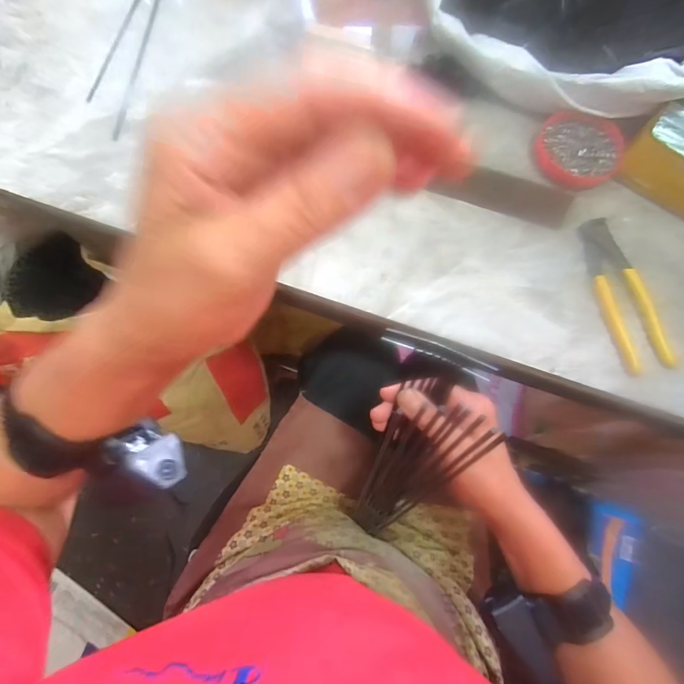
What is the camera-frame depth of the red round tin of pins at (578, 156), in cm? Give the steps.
Edges: (532, 150), (624, 150)
Actual size across the line of sight ~ 10.2 cm
Apparent size = 624 - 532 = 92 px
Focal length ~ 400 px
Distance = focal length * actual size / apparent size = 400 * 10.2 / 92 = 44.3 cm
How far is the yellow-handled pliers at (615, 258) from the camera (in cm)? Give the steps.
Edges: (601, 217), (668, 368)
Actual size across the line of sight ~ 16.7 cm
Apparent size = sqrt((668 - 601)**2 + (368 - 217)**2) = 165 px
Distance = focal length * actual size / apparent size = 400 * 16.7 / 165 = 40.5 cm
